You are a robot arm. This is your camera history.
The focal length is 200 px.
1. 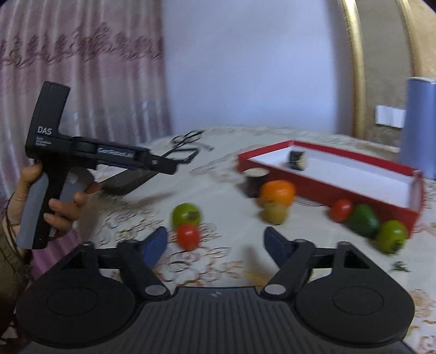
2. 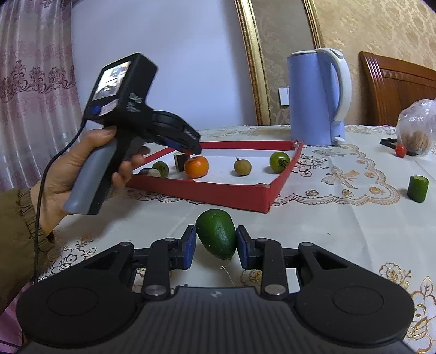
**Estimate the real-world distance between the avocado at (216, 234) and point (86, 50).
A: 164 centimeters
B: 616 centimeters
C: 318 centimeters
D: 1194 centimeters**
A

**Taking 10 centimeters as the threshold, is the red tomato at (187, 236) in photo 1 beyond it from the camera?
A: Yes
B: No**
A

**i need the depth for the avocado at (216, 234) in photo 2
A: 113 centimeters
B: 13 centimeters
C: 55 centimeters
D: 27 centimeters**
B

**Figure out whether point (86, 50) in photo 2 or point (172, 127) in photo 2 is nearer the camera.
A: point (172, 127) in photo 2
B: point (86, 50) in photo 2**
A

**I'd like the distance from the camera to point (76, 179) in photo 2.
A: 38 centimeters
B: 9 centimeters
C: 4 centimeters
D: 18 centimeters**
D

